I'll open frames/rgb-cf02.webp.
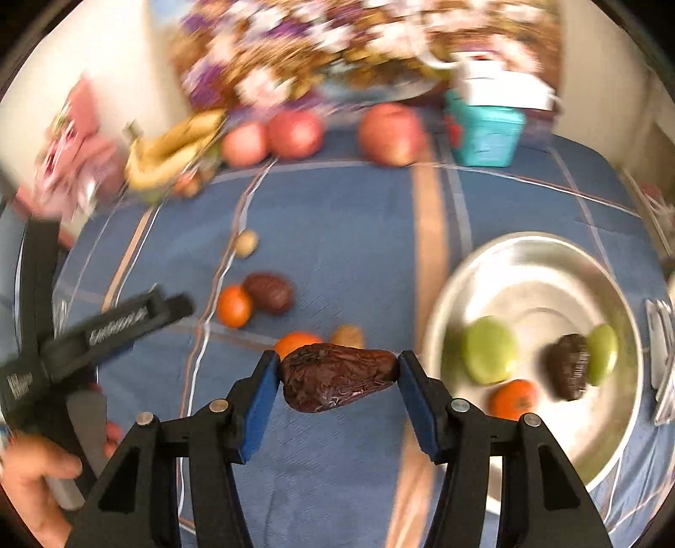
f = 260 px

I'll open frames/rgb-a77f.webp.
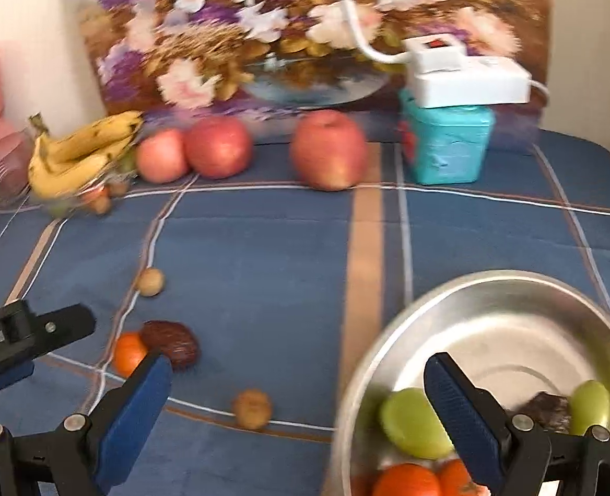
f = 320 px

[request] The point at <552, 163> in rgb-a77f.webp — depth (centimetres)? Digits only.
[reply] 31
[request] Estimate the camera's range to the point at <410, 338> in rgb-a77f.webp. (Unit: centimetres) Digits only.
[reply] 19
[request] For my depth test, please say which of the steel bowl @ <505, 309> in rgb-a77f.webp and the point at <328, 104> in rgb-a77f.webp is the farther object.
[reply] point at <328, 104> in rgb-a77f.webp
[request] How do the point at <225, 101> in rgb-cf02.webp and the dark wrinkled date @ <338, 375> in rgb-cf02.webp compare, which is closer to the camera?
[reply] dark wrinkled date @ <338, 375> in rgb-cf02.webp
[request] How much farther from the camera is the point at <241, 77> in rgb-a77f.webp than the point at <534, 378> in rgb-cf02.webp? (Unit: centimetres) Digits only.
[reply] 18
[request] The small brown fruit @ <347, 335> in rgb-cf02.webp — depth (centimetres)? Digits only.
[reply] 18
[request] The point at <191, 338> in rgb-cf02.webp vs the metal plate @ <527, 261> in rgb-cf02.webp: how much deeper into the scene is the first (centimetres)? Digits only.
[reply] 4
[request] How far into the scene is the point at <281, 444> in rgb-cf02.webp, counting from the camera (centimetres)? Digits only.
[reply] 17
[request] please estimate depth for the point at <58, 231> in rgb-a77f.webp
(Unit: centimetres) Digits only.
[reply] 35
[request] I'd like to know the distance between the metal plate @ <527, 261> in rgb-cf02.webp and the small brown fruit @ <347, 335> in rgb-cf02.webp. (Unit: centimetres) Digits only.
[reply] 17
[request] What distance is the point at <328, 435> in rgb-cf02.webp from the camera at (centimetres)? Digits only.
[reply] 17
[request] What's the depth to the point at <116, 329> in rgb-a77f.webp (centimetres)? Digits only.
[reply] 24
